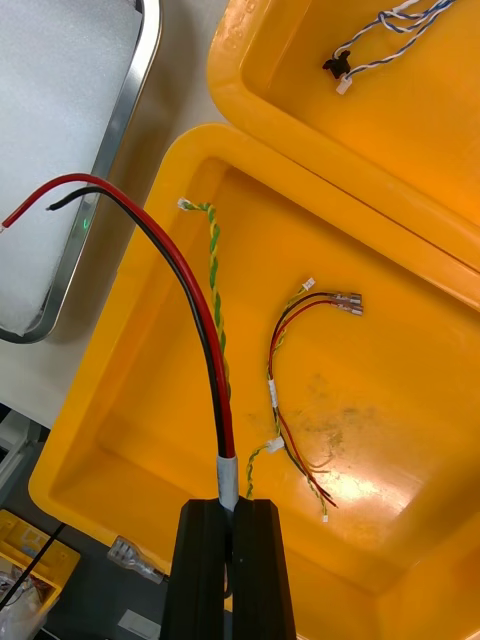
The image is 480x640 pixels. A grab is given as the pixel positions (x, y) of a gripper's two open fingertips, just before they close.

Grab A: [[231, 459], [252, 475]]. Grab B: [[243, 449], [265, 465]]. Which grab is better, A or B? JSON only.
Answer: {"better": "B", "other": "slips"}

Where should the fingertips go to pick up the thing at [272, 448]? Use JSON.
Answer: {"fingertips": [[231, 470], [299, 426]]}

